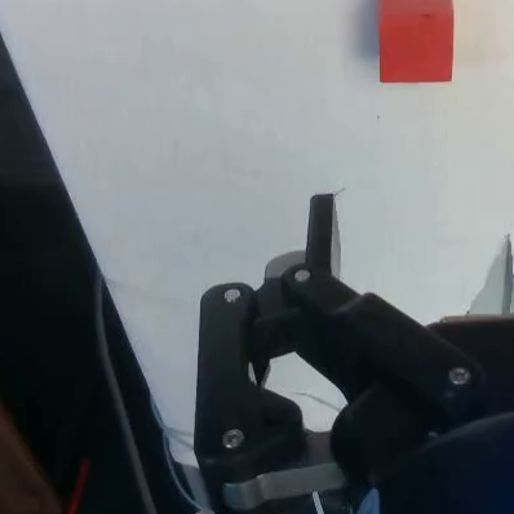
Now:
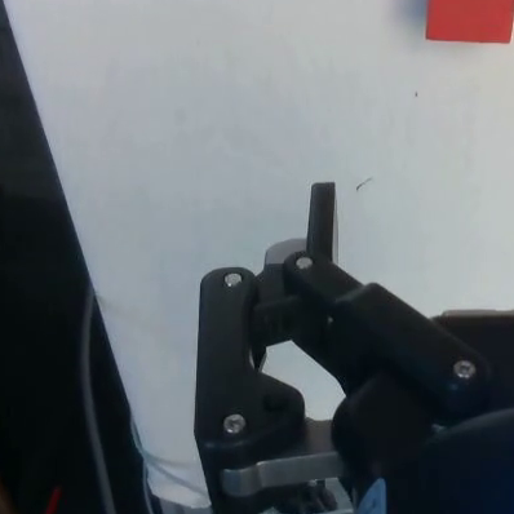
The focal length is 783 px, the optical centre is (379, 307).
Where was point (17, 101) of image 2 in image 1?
[8, 95]
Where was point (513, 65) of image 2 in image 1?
[459, 89]
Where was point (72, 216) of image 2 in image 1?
[87, 234]
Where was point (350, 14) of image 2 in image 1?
[316, 56]
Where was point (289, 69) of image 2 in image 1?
[267, 103]
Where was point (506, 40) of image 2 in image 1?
[449, 79]
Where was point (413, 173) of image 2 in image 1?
[382, 181]
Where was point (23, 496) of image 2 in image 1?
[57, 469]
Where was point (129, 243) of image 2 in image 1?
[139, 253]
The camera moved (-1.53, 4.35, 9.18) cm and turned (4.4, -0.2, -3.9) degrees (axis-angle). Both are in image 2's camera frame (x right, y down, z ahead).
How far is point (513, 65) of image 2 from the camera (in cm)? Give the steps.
Match in image 1: (459, 89)
Lens distortion: small
Corrected for the turn = (459, 89) rotated by (-4.4, 0.2, 3.9) degrees = (473, 158)
Disparity in y = 158 - 65 = 93 px
Pixels from centre = 158 - 307 = -149 px
Depth = (focal length * move down - pixels from centre * move ahead) / disparity = (783 * 4.35 - (-149) * 9.18) / 93 = (3406.05 - (-1367.82)) / 93 = 4773.87 / 93 = 51.3 cm
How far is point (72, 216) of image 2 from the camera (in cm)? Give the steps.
Match in image 1: (87, 234)
Lens distortion: small
Corrected for the turn = (87, 234) rotated by (-4.4, 0.2, 3.9) degrees = (95, 275)
Disparity in y = 275 - 216 = 59 px
Pixels from centre = 275 - 307 = -32 px
Depth = (focal length * move down - pixels from centre * move ahead) / disparity = (783 * 4.35 - (-32) * 9.18) / 59 = (3406.05 - (-293.76)) / 59 = 3699.81 / 59 = 62.7 cm
